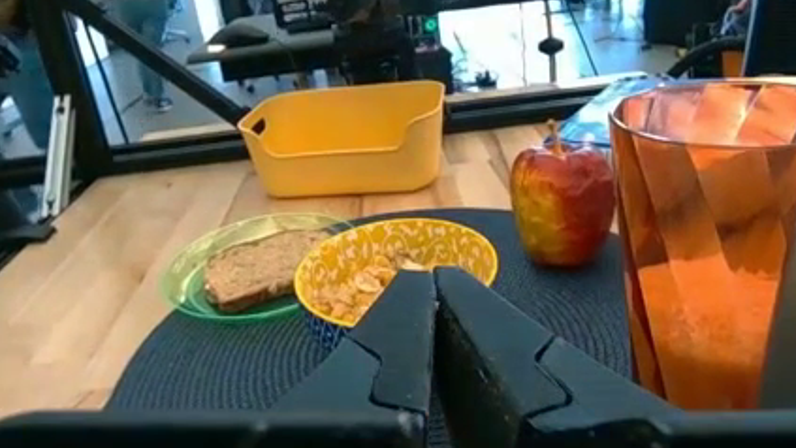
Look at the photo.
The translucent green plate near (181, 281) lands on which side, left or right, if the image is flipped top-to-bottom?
left
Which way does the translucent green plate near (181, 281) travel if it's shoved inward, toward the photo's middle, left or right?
right
